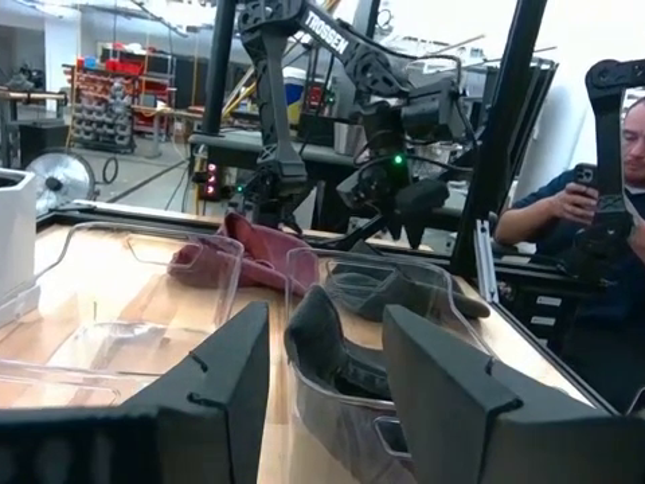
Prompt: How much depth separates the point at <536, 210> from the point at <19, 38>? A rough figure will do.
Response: 2.2 m

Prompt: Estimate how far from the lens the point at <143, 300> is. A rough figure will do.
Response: 0.5 m

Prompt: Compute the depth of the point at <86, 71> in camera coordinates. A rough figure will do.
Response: 3.7 m

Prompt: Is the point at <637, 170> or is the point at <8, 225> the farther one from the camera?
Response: the point at <637, 170>

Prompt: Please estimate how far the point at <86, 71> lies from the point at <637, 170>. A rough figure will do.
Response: 4.0 m

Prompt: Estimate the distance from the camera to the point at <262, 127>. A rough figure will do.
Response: 0.7 m

